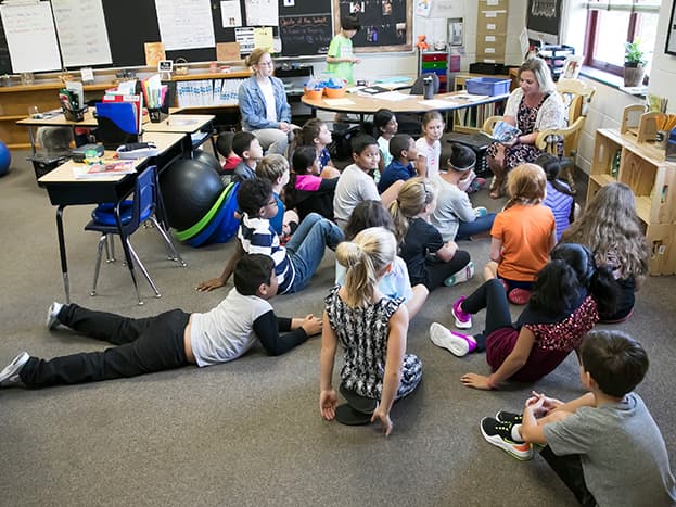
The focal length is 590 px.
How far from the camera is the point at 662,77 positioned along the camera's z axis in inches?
149

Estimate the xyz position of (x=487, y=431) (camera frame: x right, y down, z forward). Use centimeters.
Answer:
(57, 68, 225)

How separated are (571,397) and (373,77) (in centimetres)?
576

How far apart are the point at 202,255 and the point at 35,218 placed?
1.94 m

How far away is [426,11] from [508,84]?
2097mm

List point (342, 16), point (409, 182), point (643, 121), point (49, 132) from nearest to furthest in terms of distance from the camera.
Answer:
point (409, 182)
point (643, 121)
point (49, 132)
point (342, 16)

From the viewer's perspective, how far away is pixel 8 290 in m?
3.72

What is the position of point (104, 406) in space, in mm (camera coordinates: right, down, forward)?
(-1016, 666, 2551)

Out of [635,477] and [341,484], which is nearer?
[635,477]

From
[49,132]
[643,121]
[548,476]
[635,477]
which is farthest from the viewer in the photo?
[49,132]

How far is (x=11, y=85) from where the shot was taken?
7.26 meters

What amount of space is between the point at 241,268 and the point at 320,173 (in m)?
1.89

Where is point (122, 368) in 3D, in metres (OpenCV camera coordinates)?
(-0.99, 0.53, 2.70)

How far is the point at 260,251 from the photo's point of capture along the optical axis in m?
3.15

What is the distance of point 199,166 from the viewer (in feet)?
13.4

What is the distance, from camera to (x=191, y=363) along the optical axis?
9.18 ft

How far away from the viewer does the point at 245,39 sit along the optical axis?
23.9 feet

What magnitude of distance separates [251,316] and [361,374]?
641mm

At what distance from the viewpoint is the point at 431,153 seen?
4.39 m

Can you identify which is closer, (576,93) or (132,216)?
(132,216)

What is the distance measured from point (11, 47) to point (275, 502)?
721 cm

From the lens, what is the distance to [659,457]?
66.2 inches
